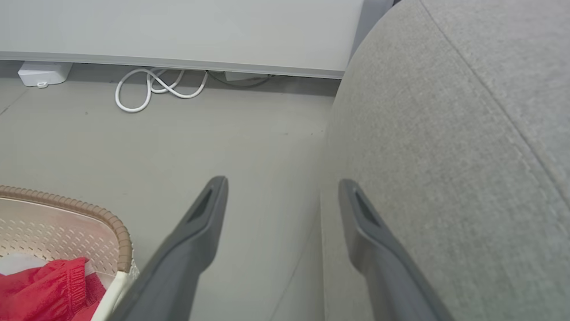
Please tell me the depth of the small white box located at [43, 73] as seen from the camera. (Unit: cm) About 62.7 centimetres from the camera.
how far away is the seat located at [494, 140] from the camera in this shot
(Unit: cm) It's 11.5 centimetres away.
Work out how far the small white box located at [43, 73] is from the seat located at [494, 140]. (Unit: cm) 83.9 centimetres
